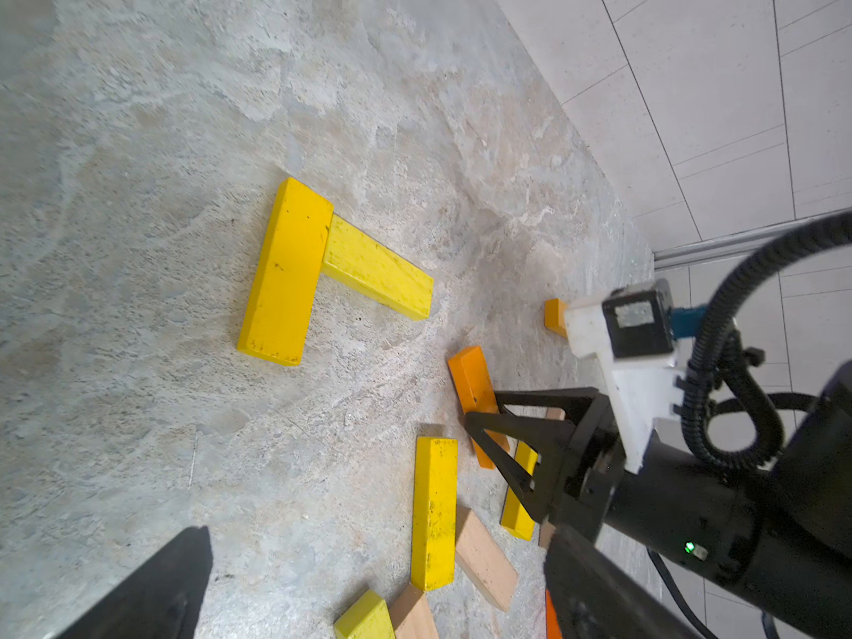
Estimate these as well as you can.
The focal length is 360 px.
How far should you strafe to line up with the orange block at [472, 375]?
right by 7.2 centimeters

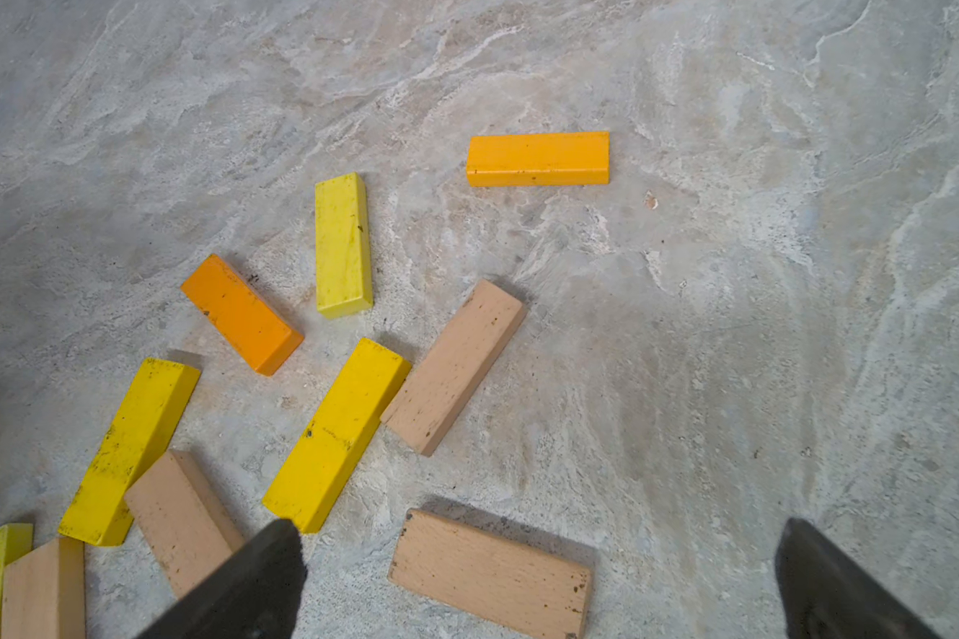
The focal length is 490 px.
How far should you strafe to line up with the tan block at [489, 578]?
left by 1.9 centimeters

